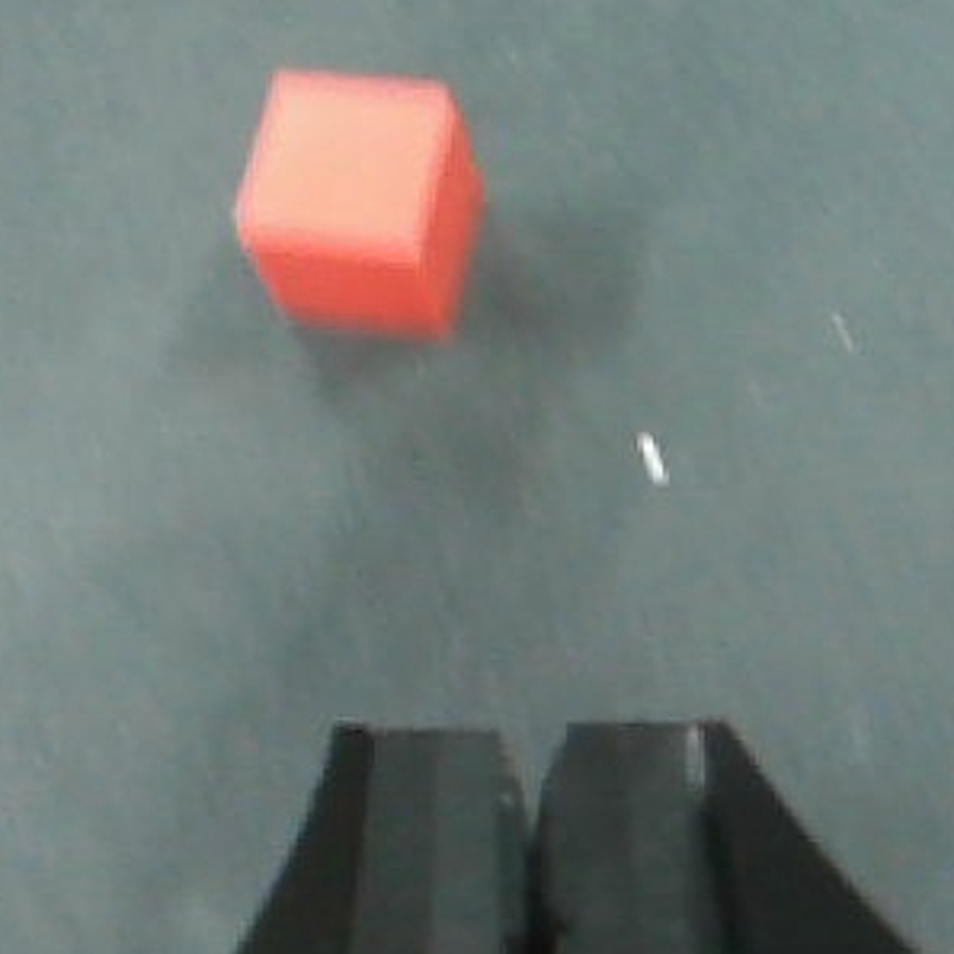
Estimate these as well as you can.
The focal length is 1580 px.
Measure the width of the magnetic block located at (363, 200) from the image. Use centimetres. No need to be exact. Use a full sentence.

A grasp on the magnetic block located at (363, 200) requires a jaw opening of about 5 cm.

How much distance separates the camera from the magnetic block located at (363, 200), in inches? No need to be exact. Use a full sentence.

From where the picture was taken, the magnetic block located at (363, 200) is about 11 in away.

